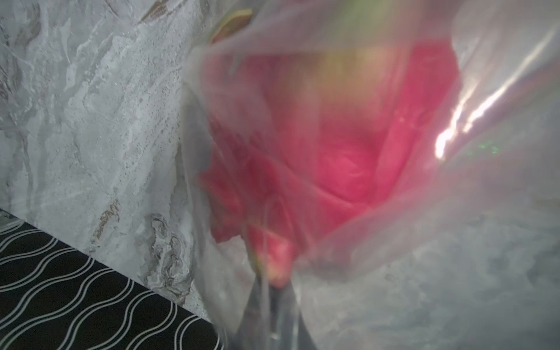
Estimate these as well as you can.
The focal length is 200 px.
1. Work out how far the surface at (454,334) is from the camera's viewpoint.
That's 16.9 centimeters.
2. Is the surface at (494,262) less than 30 centimeters out from the lens?
Yes.
3. Distance from the surface at (454,334) to the surface at (332,327)?
I get 10.3 centimeters.
4. Is the surface at (118,314) nearer to the point the photo was taken from than the surface at (141,185)?
No.
5. Depth to the surface at (67,134), please.
About 21.7 centimeters.
6. What's the camera's distance to the surface at (454,239)?
The camera is 14.8 centimeters from the surface at (454,239).
